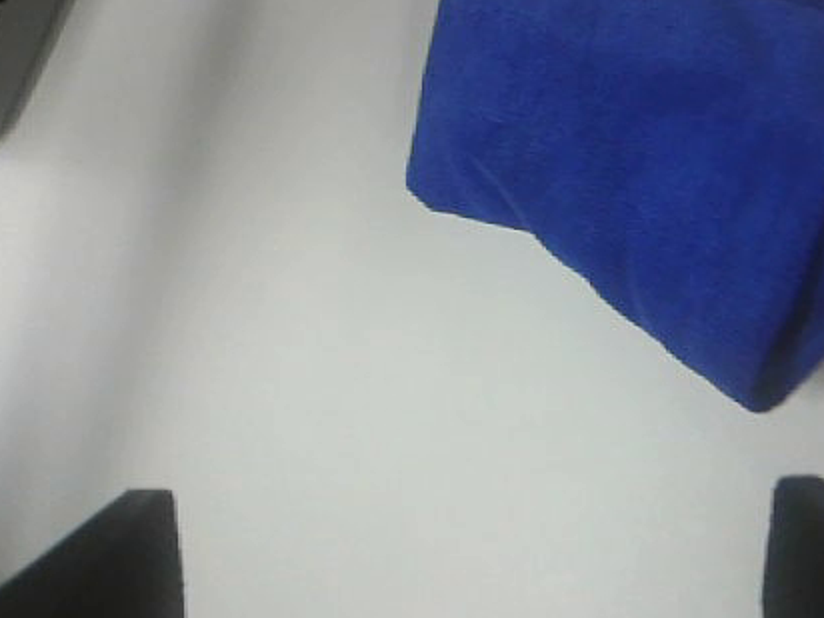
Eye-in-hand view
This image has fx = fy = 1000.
Input: Please report the distance between the fingertips and the towel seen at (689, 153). Use m.
Output: Approx. 0.196m.
